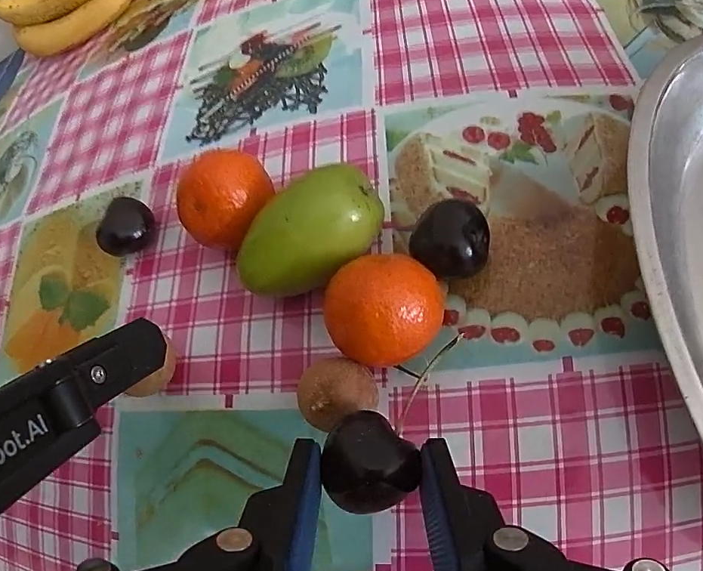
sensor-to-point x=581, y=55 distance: 18.7 centimetres
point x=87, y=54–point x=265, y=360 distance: 36.2 centimetres
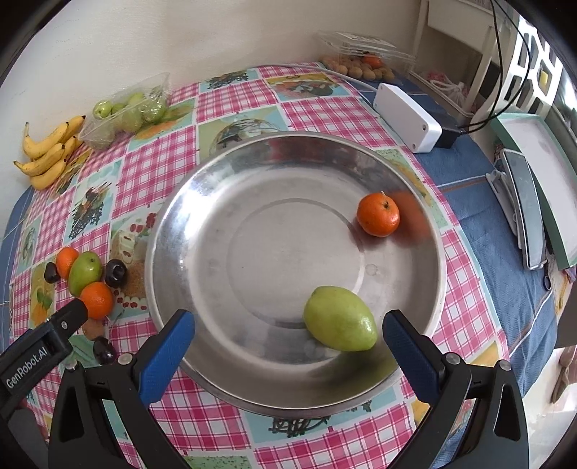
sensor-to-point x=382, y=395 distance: 13.1 centimetres
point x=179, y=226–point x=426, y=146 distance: 29.7 centimetres
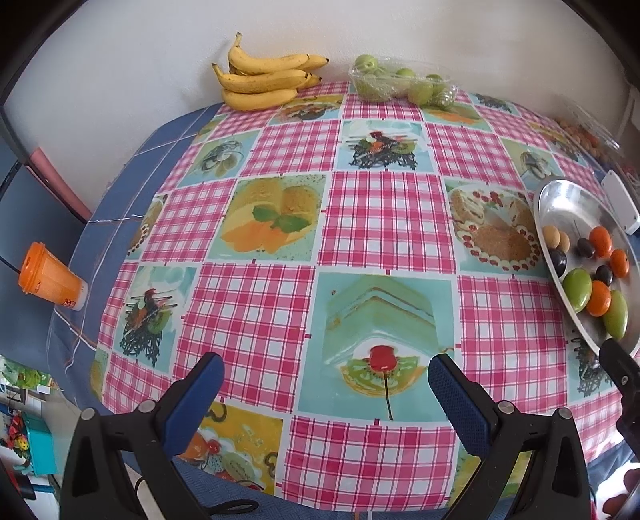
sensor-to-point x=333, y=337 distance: 18.8 centimetres
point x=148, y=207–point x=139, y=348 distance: 23.8 centimetres
